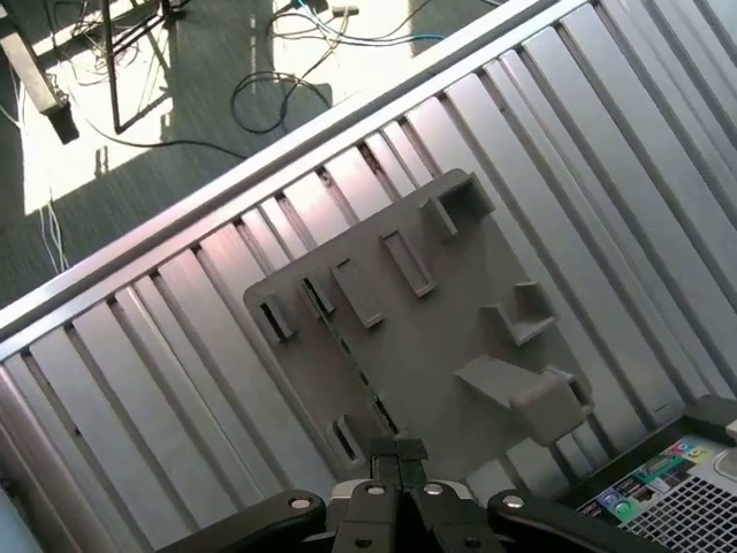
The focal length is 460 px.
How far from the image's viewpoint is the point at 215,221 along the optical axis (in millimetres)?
369

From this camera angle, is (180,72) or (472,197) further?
(180,72)

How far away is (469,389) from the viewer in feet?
1.20

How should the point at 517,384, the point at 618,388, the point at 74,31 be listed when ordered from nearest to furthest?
1. the point at 517,384
2. the point at 618,388
3. the point at 74,31

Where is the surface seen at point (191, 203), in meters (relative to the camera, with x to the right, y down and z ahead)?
(-0.141, -0.065, 0.368)

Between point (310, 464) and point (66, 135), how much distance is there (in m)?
1.24

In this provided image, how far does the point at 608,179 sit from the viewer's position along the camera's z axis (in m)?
0.38

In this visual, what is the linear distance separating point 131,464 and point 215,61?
1148 mm

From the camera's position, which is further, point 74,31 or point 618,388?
point 74,31

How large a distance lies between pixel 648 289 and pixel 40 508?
52.2 cm

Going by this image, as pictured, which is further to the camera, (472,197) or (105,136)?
(105,136)

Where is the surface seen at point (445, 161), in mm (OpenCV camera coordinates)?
(65, -100, 377)

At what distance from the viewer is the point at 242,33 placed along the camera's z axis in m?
1.22

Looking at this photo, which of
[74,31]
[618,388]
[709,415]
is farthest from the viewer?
[74,31]

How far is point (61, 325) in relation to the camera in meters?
0.36

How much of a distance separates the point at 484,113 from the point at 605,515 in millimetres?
325

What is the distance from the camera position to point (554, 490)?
36.9 centimetres

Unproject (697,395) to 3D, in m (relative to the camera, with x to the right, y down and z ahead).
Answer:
(0.275, 0.093, 0.374)

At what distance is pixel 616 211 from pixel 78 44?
1.40 m

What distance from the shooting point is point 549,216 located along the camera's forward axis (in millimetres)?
378

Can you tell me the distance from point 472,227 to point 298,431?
21.5 centimetres

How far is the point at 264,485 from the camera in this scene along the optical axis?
0.36m

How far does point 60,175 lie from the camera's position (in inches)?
46.97
